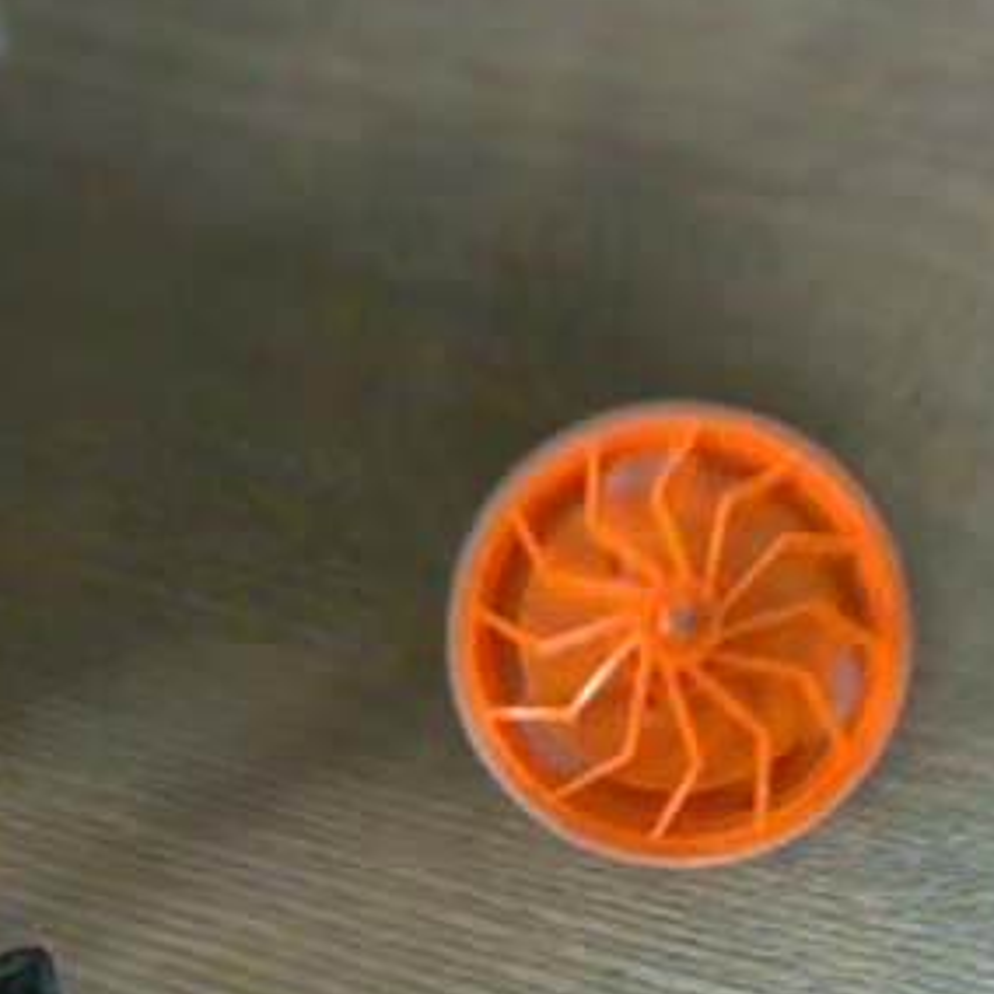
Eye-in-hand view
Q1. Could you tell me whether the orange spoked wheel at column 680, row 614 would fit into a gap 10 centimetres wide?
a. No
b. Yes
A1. b

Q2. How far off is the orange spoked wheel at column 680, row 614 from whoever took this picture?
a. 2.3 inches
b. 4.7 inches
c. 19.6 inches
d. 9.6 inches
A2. b

